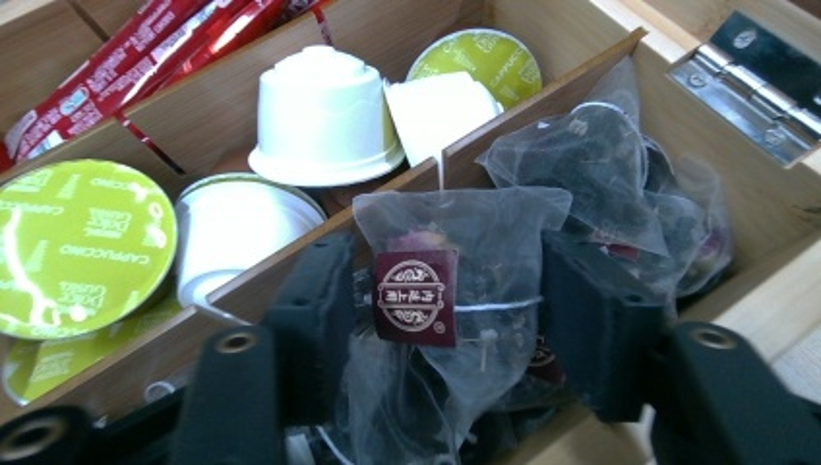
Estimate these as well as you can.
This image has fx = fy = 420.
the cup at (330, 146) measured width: 4.2 cm
